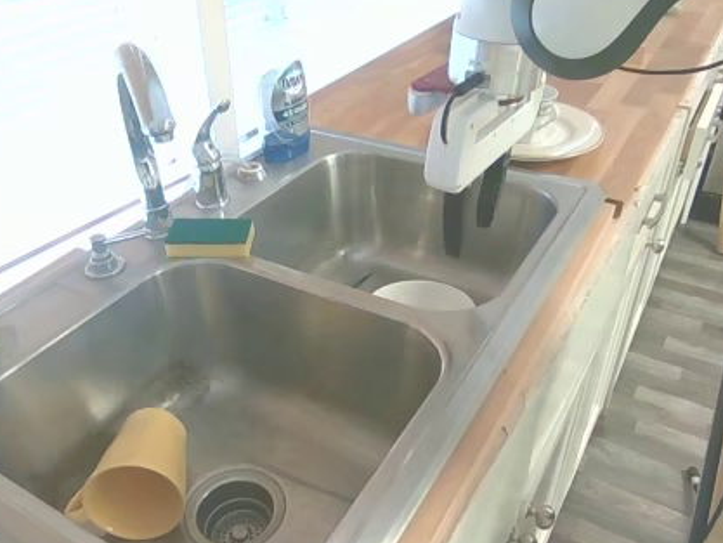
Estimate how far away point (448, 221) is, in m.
0.702
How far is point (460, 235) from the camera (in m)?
0.704
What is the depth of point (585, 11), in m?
0.474
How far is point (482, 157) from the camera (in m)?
0.657
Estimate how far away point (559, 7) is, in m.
0.481
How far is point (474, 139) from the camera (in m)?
0.630
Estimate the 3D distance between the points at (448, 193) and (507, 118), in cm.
9.5
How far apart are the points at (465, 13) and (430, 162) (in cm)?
13.5
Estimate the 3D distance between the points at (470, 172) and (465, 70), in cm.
9.3
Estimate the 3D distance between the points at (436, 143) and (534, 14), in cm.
15.0
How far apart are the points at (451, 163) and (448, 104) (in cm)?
5.4
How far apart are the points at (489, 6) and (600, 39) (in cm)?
13.8
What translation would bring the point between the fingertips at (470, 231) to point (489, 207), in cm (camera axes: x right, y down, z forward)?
2.5, -2.8, 1.7
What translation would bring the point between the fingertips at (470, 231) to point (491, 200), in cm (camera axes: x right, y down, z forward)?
2.6, -3.6, 1.1
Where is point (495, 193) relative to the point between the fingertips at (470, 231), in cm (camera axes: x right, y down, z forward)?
2.8, -4.3, 0.5
